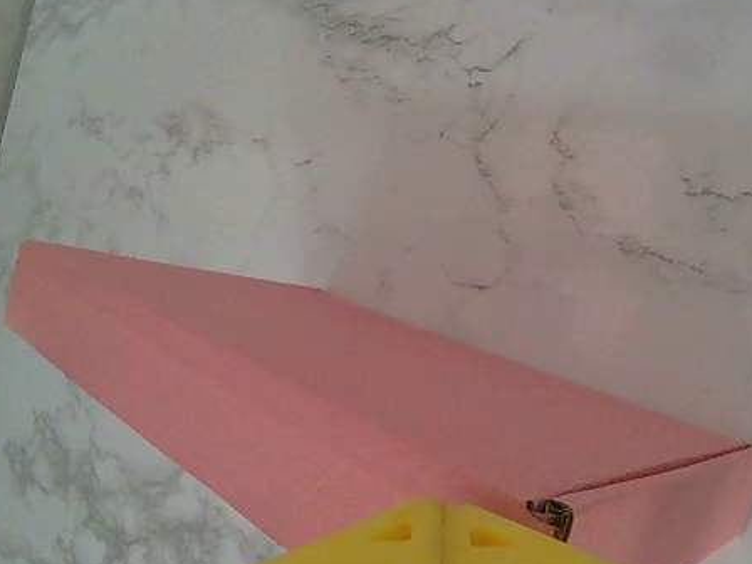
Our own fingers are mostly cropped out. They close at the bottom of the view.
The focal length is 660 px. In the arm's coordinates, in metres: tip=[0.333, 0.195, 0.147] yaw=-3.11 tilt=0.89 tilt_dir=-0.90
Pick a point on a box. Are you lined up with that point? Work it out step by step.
Box: at (323, 396)
Going straight down, the gripper lands at: (710, 489)
Error right in the image ~ -0.035 m
Error up in the image ~ 0.022 m
Image right, in the arm's axes = (cos(yaw), sin(yaw)) = (cos(-3.11), sin(-3.11)) = (-1.000, -0.032)
Image up, in the arm's axes = (-sin(yaw), cos(yaw)) = (0.032, -1.000)
Move = error right * image right + error up * image up = -0.035 * (-1.000, -0.032) + 0.022 * (0.032, -1.000) = (0.036, -0.021) m
New position = tip + move = (0.333, 0.195) + (0.036, -0.021) = (0.369, 0.174) m
Length of the move = sqrt(0.036**2 + (-0.021)**2) = 0.042 m
Lined up (within 0.02 m)? 0.042 >= 0.02, so no
